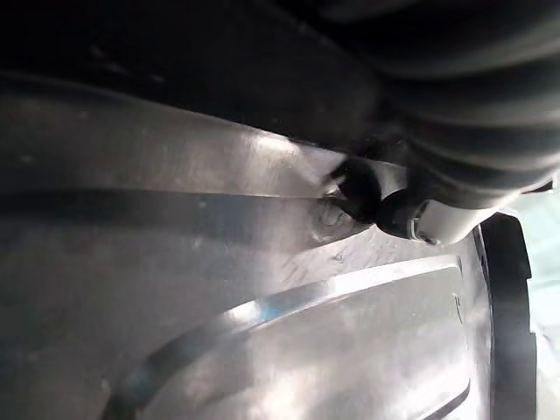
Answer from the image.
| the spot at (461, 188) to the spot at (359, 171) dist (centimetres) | 3.7 |
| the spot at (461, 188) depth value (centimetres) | 7.4 |
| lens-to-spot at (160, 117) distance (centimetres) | 7.2 |
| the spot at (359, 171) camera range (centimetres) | 10.4 |
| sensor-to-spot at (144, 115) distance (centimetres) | 6.9 |
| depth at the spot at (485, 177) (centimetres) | 6.7 |
